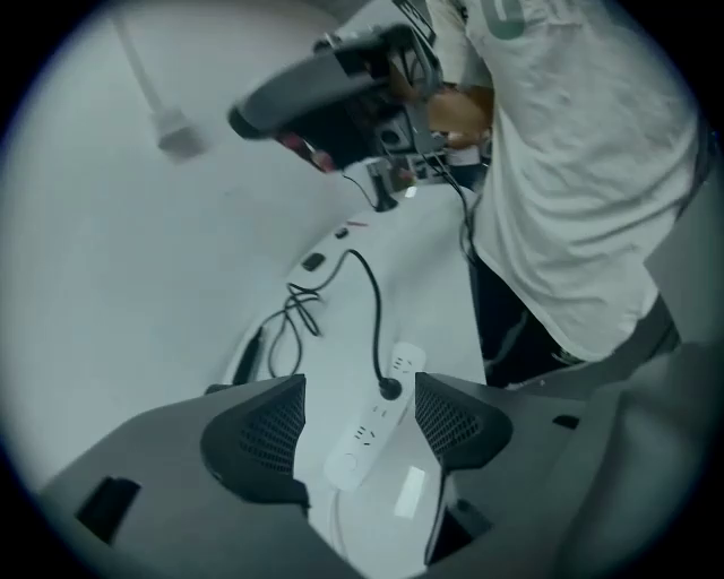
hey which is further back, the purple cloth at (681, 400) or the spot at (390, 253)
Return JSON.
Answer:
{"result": null}
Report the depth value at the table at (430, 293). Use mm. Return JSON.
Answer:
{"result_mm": 291}
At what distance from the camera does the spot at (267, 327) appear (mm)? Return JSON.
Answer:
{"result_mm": 399}
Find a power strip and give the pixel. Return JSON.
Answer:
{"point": [365, 440]}
